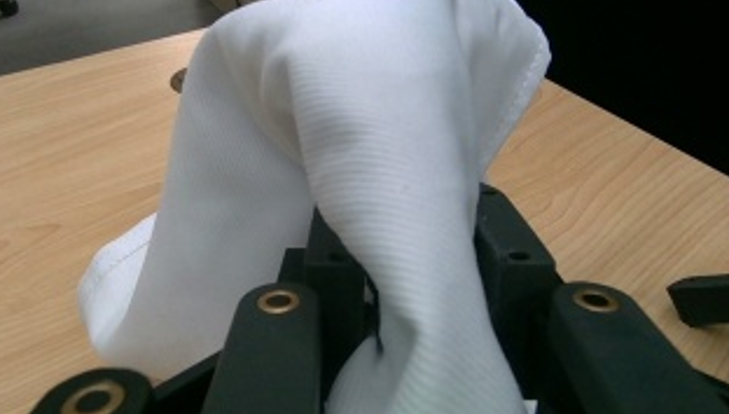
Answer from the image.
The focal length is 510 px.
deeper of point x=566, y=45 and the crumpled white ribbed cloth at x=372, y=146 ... Point x=566, y=45.
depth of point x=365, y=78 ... 81 millimetres.
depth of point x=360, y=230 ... 75 millimetres.
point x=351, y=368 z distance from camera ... 79 millimetres.
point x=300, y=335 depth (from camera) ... 67 millimetres.
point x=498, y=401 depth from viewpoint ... 67 millimetres.
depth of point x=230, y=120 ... 113 millimetres.
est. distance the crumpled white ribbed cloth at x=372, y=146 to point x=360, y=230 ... 13 millimetres.
